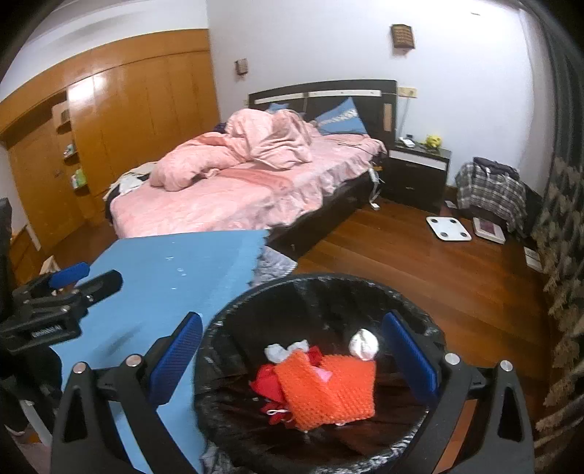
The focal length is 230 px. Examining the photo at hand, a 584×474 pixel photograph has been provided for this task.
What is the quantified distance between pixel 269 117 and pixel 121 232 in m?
1.143

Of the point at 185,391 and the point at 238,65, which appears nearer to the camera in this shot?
the point at 185,391

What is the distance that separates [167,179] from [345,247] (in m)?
1.088

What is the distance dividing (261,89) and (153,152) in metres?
1.765

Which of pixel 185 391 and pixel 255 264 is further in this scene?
pixel 255 264

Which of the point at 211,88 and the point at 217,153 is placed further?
the point at 211,88

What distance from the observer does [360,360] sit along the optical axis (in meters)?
0.356

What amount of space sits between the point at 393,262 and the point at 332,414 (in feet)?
3.444

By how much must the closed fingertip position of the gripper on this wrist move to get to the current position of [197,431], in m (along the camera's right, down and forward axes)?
(-0.123, 0.197, 0.067)

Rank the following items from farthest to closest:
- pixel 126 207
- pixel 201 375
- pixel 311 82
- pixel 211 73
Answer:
pixel 211 73 > pixel 311 82 > pixel 126 207 > pixel 201 375

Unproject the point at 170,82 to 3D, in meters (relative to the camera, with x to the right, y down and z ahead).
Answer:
(-1.799, -2.452, 2.256)

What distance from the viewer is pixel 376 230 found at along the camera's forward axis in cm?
141.1

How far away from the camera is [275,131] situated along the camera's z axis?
3.538 feet

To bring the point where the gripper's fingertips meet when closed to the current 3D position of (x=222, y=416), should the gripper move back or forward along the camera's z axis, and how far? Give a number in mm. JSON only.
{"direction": "forward", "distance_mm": 55}

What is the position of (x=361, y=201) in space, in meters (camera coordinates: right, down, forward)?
(0.527, -0.364, 1.626)

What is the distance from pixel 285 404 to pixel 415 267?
1.071m

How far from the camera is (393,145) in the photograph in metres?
1.498

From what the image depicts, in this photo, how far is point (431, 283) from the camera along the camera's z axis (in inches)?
39.22

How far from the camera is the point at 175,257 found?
0.506 m

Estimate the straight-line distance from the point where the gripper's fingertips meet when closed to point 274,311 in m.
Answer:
0.270

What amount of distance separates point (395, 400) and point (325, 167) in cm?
118.2

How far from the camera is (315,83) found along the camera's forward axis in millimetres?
1861

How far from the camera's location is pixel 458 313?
0.816 m

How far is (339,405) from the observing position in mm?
261

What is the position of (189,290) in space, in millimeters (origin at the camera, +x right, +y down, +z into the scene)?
(-204, 83, 410)

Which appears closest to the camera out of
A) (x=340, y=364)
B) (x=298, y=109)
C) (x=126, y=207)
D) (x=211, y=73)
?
(x=340, y=364)

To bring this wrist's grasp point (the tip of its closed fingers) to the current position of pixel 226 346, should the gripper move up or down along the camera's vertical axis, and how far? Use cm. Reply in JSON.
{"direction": "down", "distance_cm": 10.7}
